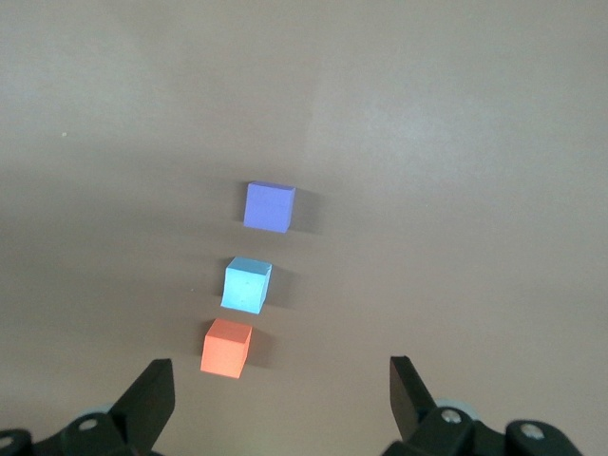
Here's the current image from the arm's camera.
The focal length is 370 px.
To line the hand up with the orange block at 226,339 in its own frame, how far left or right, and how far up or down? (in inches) 4.2 in left, then 6.0 in down
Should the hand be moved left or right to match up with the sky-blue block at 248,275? left
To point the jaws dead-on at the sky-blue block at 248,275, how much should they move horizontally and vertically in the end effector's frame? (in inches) 2.7 in left, then 2.0 in down
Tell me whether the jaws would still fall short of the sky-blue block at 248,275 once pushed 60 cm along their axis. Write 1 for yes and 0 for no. 0
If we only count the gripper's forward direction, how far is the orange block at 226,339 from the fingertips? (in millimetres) 382 mm
